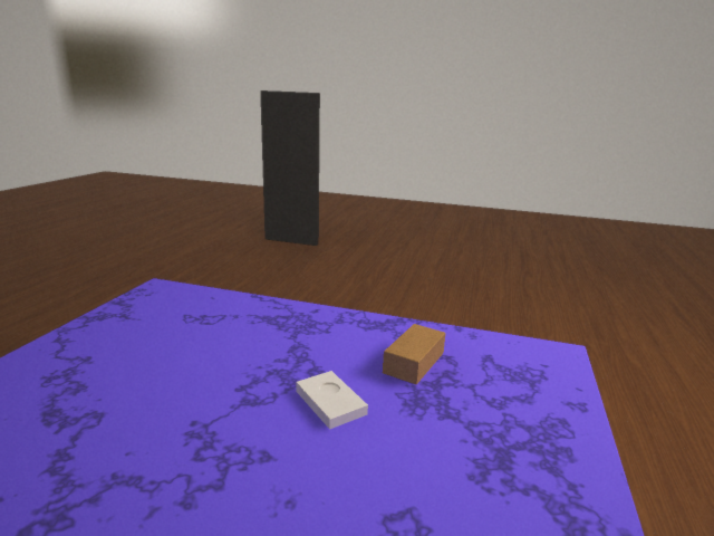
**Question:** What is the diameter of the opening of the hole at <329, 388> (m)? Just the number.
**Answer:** 0.023

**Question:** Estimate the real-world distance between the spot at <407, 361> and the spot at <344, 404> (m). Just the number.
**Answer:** 0.096

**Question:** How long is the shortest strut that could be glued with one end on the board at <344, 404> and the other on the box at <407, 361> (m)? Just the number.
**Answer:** 0.059

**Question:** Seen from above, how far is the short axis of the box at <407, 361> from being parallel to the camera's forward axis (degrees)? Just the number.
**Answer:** 60

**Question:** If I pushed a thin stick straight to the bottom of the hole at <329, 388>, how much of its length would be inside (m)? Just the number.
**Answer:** 0.003

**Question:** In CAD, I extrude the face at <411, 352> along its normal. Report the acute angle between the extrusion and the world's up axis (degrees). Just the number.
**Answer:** 1

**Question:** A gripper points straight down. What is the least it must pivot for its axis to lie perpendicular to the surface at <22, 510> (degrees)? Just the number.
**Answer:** 0

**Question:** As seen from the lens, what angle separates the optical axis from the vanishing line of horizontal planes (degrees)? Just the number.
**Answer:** 20

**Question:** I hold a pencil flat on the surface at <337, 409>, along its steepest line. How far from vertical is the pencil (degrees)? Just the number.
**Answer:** 89

